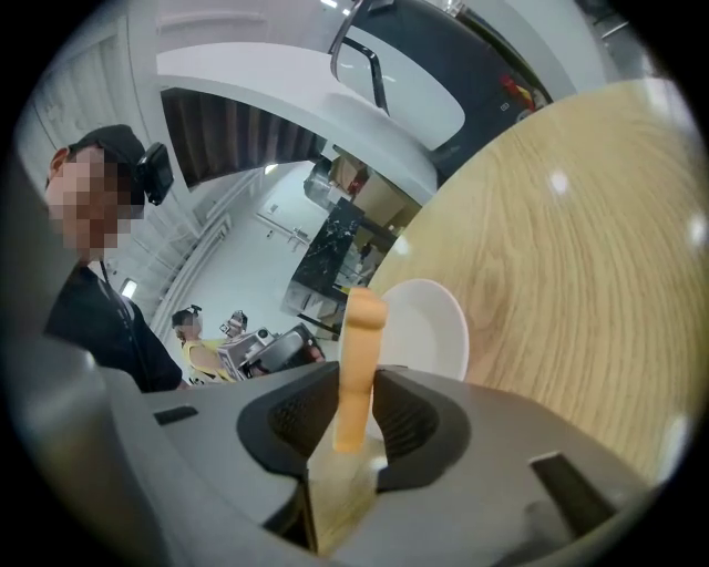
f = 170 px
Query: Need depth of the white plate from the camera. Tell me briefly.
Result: I'd say 0.13 metres.
